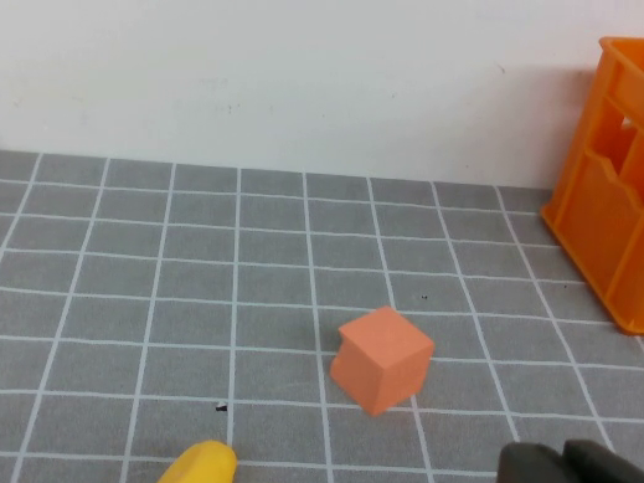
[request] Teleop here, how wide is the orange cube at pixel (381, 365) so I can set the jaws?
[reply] 55 millimetres.
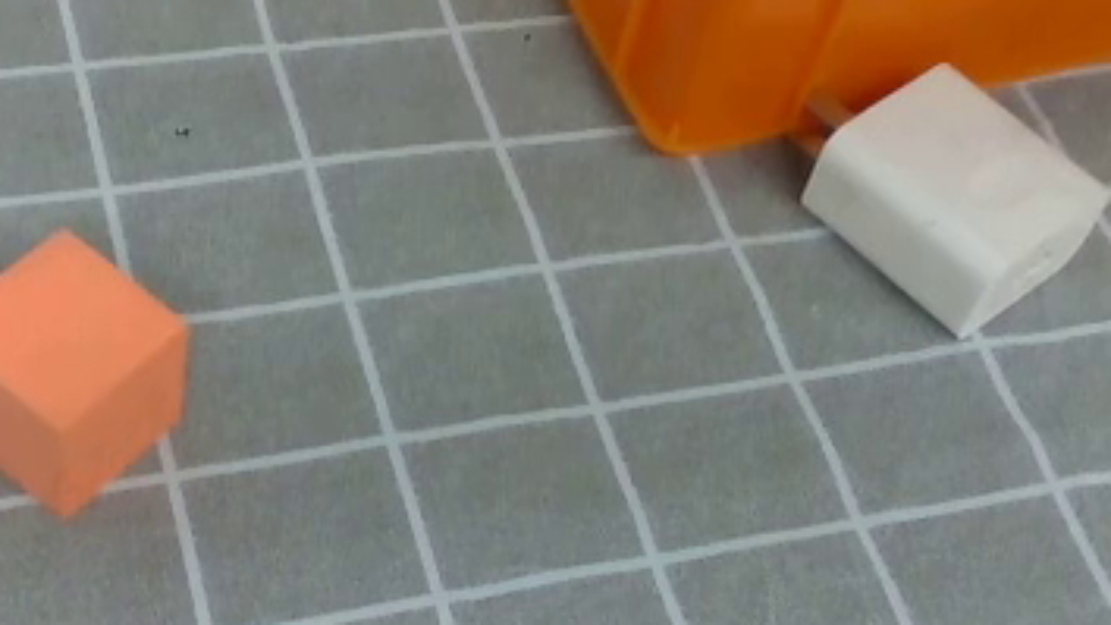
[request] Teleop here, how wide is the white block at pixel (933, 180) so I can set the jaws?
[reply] 60 millimetres.
